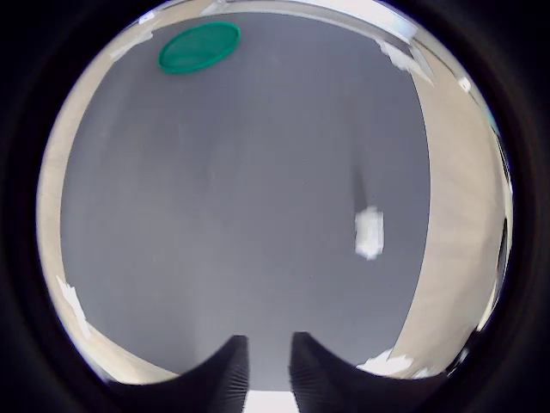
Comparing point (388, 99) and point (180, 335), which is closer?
point (180, 335)

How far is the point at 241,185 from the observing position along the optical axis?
158 mm

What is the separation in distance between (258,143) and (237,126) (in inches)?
0.79

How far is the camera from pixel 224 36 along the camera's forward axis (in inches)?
6.18

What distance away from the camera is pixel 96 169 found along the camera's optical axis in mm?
143

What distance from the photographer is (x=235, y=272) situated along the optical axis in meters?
0.155

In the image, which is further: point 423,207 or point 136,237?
point 423,207

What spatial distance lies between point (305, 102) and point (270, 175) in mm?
64

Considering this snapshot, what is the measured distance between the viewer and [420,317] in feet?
0.572

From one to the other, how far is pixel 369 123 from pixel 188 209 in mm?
152

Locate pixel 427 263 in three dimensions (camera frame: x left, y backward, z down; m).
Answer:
(-0.140, -0.176, 0.047)

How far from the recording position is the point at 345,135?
16.8cm

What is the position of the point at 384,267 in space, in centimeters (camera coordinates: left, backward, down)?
(-8.4, -16.9, 4.2)

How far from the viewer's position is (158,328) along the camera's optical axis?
0.145m

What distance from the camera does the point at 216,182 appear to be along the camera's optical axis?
156 millimetres

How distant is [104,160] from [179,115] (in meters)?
0.082

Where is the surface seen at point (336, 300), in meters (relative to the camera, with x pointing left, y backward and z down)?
(-0.043, -0.163, 0.064)

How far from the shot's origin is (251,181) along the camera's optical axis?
0.521ft

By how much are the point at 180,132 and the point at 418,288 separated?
0.240m

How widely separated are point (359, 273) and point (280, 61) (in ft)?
0.599

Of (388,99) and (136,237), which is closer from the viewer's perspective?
(136,237)
